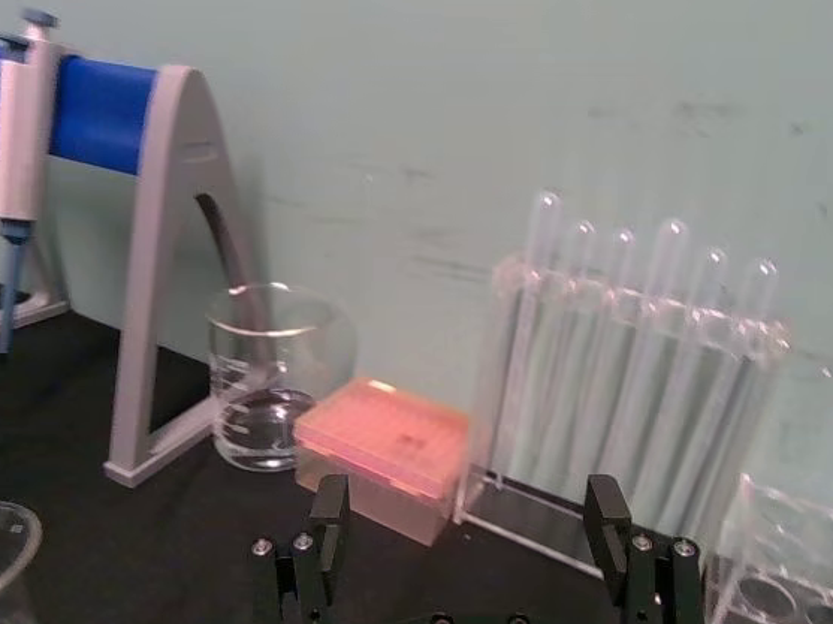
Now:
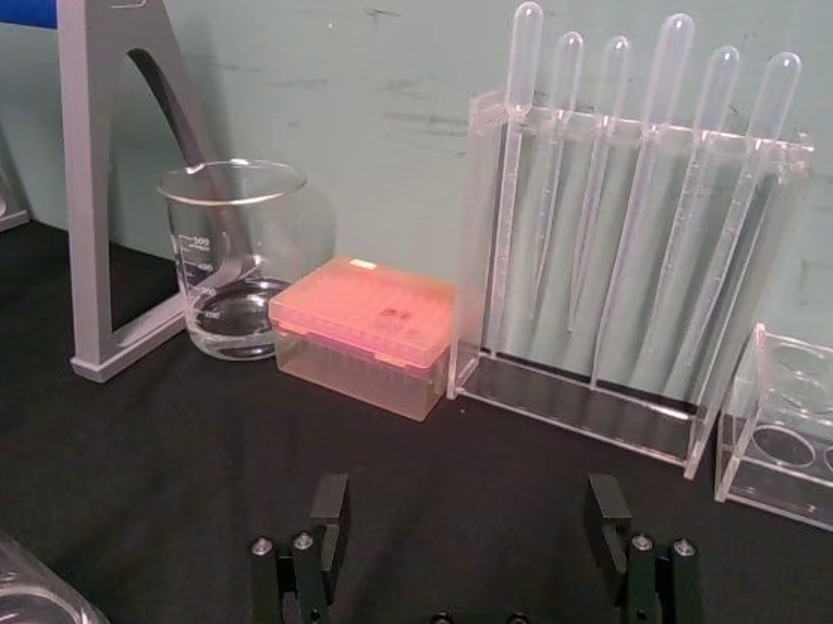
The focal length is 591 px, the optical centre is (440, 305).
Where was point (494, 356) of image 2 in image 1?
[499, 483]
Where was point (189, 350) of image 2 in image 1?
[213, 458]
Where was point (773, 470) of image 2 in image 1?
[758, 622]
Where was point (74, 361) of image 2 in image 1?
[107, 465]
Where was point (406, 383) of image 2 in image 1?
[417, 509]
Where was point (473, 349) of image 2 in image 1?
[480, 473]
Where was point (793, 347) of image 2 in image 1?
[775, 500]
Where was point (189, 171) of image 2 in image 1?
[231, 292]
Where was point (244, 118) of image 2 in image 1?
[284, 245]
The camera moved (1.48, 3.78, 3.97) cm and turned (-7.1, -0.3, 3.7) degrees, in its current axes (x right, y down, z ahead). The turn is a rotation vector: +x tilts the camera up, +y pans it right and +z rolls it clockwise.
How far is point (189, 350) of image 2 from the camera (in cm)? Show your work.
In image 1: (213, 458)
Lens distortion: small
With the camera's turn undone = (213, 458) rotated by (7.1, 0.3, -3.7) degrees = (230, 395)
Disparity in y = 395 − 350 = 45 px
Pixels from centre = 395 − 305 = 90 px
Depth = (focal length × move down − pixels from centre × move ahead) ÷ disparity = (591 × 3.78 − 90 × 3.97) ÷ 45 = (2233.98 − 357.3) ÷ 45 = 1876.68 ÷ 45 = 41.7 cm
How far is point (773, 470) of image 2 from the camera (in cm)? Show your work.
In image 1: (758, 622)
Lens distortion: small
With the camera's turn undone = (758, 622) rotated by (7.1, 0.3, -3.7) degrees = (761, 514)
Disparity in y = 514 − 470 = 44 px
Pixels from centre = 514 − 305 = 209 px
Depth = (focal length × move down − pixels from centre × move ahead) ÷ disparity = (591 × 3.78 − 209 × 3.97) ÷ 44 = (2233.98 − 829.73) ÷ 44 = 1404.25 ÷ 44 = 31.9 cm
